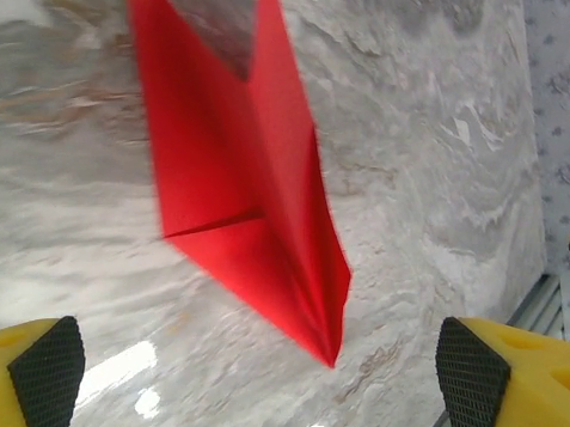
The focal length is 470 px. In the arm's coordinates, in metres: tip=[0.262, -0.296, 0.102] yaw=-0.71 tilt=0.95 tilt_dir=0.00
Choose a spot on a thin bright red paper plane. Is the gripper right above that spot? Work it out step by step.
Thin bright red paper plane: at (236, 154)
Where the gripper would land: (67, 295)
Error right in the picture ≈ 0.069 m
Error up in the picture ≈ 0.053 m
Picture right, in the arm's axes = (cos(yaw), sin(yaw)) = (cos(-0.71), sin(-0.71)) = (0.758, -0.652)
Picture up, in the arm's axes = (-sin(yaw), cos(yaw)) = (0.652, 0.758)
Move = error right · picture right + error up · picture up = 0.069 · (0.758, -0.652) + 0.053 · (0.652, 0.758) = (0.087, -0.005) m
Target = tip + move = (0.262, -0.296) + (0.087, -0.005) = (0.349, -0.301) m
Distance to move = √(0.087² + (-0.005)²) = 0.087 m
Lined up (within 0.02 m)? 0.087 ≥ 0.02, so no
